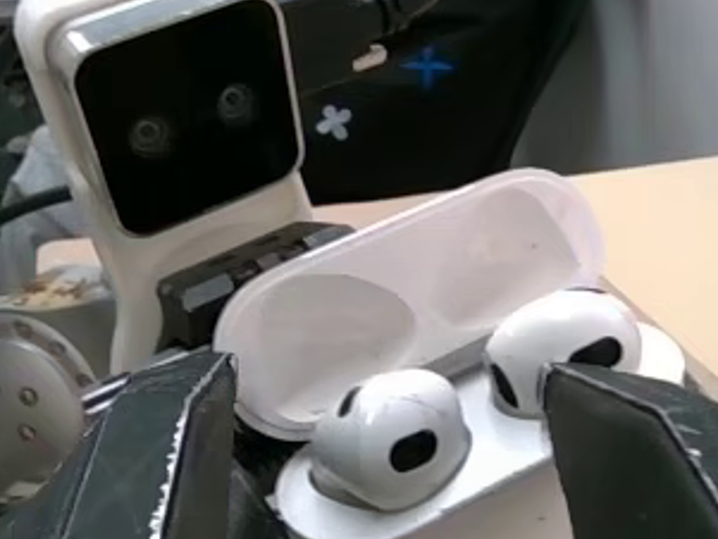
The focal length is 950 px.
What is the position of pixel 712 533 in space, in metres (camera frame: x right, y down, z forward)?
(0.025, 0.019, 0.066)

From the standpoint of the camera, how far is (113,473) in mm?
67

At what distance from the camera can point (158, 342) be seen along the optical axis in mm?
192

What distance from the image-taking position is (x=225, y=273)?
0.605ft

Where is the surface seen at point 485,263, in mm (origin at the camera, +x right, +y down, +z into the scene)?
(22, -1, 167)

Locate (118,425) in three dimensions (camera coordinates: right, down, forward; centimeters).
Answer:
(-1.9, 1.2, 7.3)

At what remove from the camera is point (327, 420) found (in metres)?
0.14

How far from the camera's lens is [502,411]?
14.0cm

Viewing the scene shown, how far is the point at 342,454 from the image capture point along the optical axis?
0.433 ft

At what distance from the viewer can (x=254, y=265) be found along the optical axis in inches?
7.26

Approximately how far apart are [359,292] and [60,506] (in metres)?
0.10

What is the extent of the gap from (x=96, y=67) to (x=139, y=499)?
0.11 m

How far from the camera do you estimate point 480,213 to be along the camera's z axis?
17.0 centimetres

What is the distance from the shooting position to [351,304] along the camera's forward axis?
16.1 centimetres
